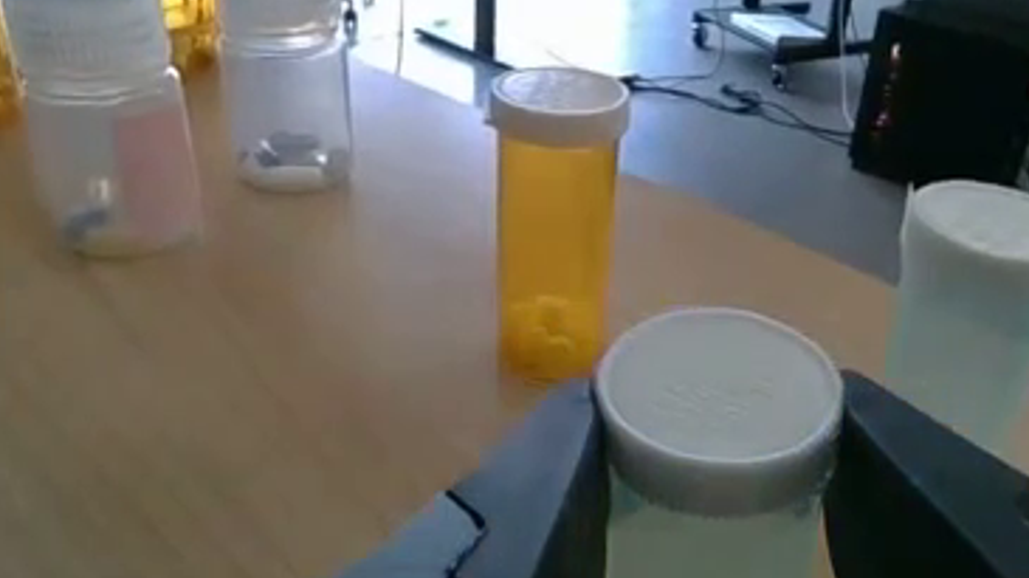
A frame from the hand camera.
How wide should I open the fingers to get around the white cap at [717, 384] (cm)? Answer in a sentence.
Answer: My estimate is 2.4 cm.
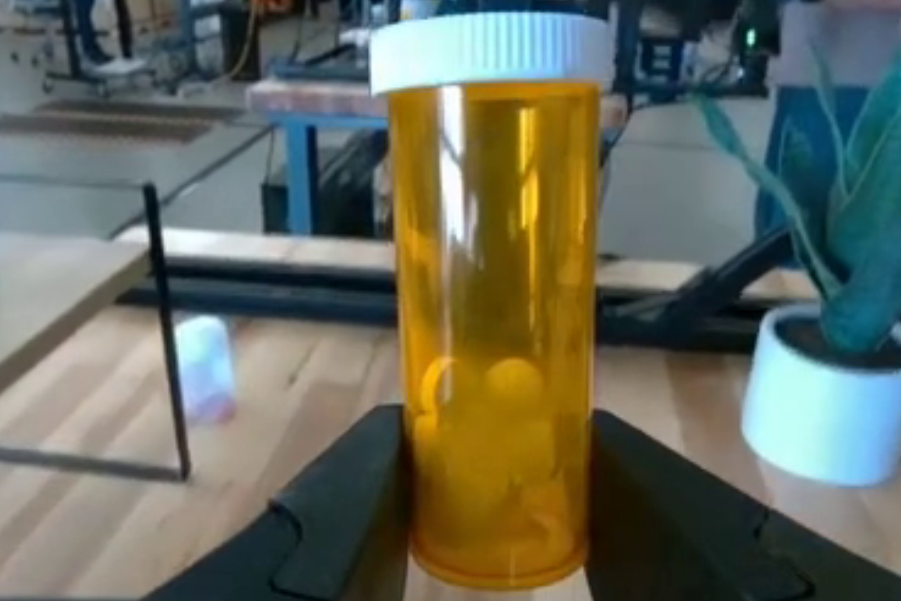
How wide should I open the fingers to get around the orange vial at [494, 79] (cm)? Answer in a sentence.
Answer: My estimate is 2.3 cm.
